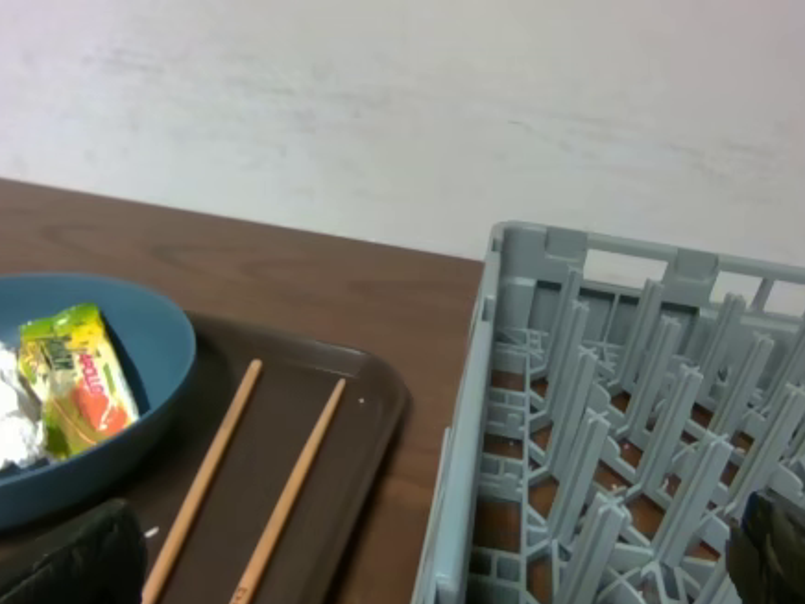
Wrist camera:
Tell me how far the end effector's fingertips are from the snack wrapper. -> 32.6 cm
